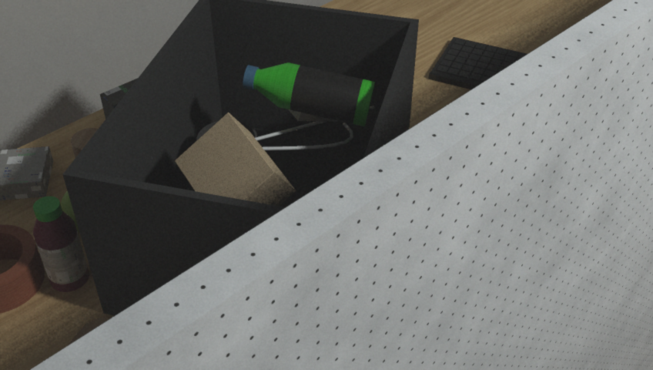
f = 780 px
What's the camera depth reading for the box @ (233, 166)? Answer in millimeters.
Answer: 877 millimeters
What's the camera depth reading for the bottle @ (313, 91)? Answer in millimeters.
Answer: 960 millimeters
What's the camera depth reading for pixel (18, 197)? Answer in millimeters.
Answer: 1088 millimeters
